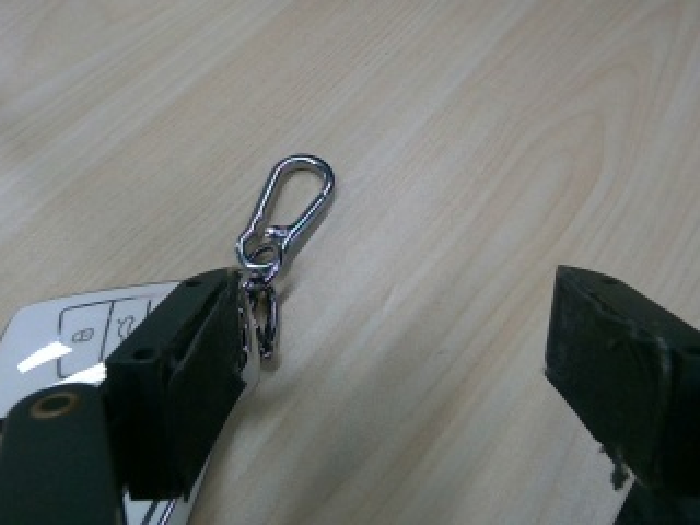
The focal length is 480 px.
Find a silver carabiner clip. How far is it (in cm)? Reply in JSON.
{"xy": [267, 241], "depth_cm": 14.7}
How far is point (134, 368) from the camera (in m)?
0.064
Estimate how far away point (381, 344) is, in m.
0.136
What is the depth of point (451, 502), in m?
0.119
